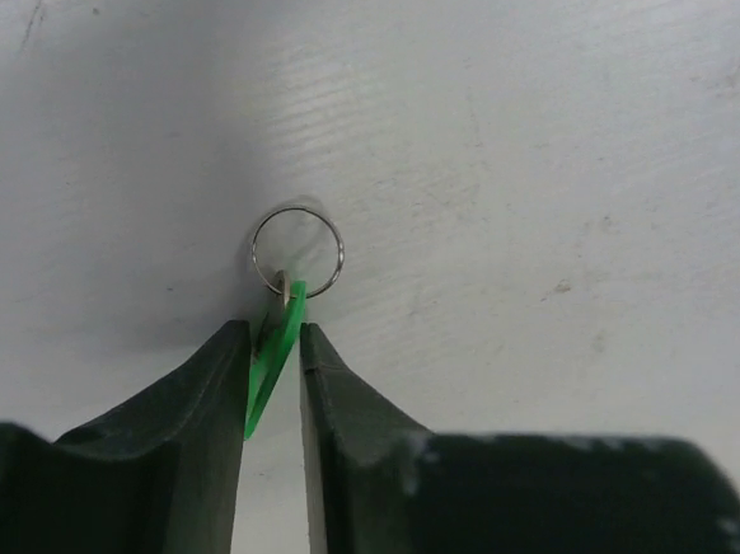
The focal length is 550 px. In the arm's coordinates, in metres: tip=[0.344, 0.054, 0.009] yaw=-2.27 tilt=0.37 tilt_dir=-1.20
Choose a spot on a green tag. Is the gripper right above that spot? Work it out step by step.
Green tag: pixel (274, 352)
Where the gripper would land: (272, 329)
Gap right in the picture ≈ 0.000 m
Gap up in the picture ≈ -0.008 m
Picture right, in the arm's axes = (cos(yaw), sin(yaw)) = (cos(-2.27), sin(-2.27)) = (-0.644, -0.765)
Picture up, in the arm's axes = (-sin(yaw), cos(yaw)) = (0.765, -0.644)
Move = gap right × picture right + gap up × picture up = 0.000 × (-0.644, -0.765) + (-0.008) × (0.765, -0.644) = (-0.006, 0.005) m
New position = tip + move = (0.344, 0.054) + (-0.006, 0.005) = (0.338, 0.059) m
Length of the move = √((-0.006)² + 0.005²) = 0.008 m
Lined up (within 0.02 m)? 0.008 < 0.02, so yes
